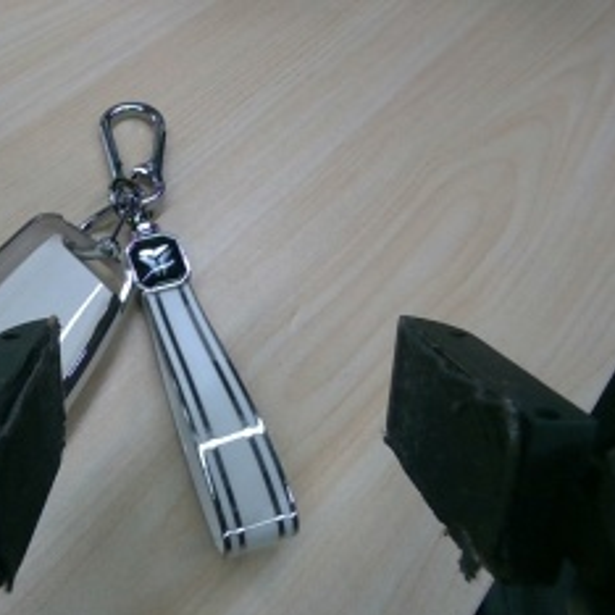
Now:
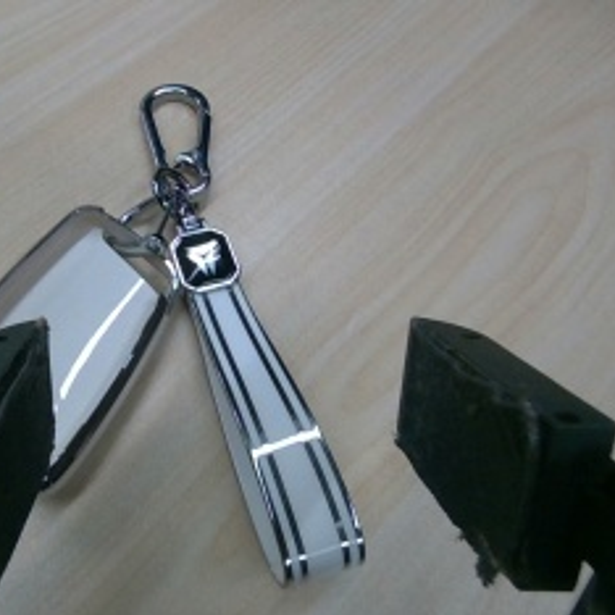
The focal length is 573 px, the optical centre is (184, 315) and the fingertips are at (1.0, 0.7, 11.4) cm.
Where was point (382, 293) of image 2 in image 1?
[324, 291]
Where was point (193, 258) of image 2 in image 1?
[146, 261]
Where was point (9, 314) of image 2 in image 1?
out of view
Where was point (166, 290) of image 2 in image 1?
[120, 290]
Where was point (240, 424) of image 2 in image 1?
[188, 416]
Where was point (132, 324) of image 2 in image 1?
[87, 322]
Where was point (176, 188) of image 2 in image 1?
[131, 196]
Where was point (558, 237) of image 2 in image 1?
[488, 239]
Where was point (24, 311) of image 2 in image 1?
out of view
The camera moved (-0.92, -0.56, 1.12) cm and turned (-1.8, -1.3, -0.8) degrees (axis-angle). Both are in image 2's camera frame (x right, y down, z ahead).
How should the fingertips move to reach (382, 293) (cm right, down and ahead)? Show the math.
In image 1: (324, 291)
Lens distortion: small
With the camera's turn undone = (324, 291) rotated by (1.8, 1.3, 0.8) degrees = (339, 275)
Shift in x = 339 − 382 = -43 px
Pixels from centre = 339 − 184 = 155 px
Depth = (focal length × move right − pixels from centre × move ahead) / shift = (573 × (-0.92) − 155 × 1.12) / (-43) = (-527.16 − 173.6) / (-43) = -700.76 / (-43) = 16.3 cm
Right of the camera = (x − centre x) × depth / focal length = (382 − 184) × 16.3 / 573 = 5.6 cm
Down from the camera = (y − centre y) × depth / focal length = (293 − 315) × 16.3 / 573 = -0.6 cm
From the fingertips = (right, down, depth) − fingertips = (5.6, -0.6, 16.3) − (1.0, 0.7, 11.4) = (4.6, -1.3, 4.9) cm
Would the fingertips close on that exact spot? no
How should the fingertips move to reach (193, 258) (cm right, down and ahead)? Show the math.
In image 1: (146, 261)
Lens distortion: small
With the camera's turn undone = (146, 261) rotated by (1.8, 1.3, 0.8) degrees = (160, 242)
Shift in x = 160 − 193 = -33 px
Pixels from centre = 160 − 184 = -24 px
Depth = (focal length × move right − pixels from centre × move ahead) / shift = (573 × (-0.92) − (-24) × 1.12) / (-33) = (-527.16 − (-26.88)) / (-33) = -500.28 / (-33) = 15.2 cm
Right of the camera = (x − centre x) × depth / focal length = (193 − 184) × 15.2 / 573 = 0.2 cm
Down from the camera = (y − centre y) × depth / focal length = (258 − 315) × 15.2 / 573 = -1.5 cm
From the fingertips = (right, down, depth) − fingertips = (0.2, -1.5, 15.2) − (1.0, 0.7, 11.4) = (-0.8, -2.2, 3.8) cm
Would the fingertips close on that exact spot? no
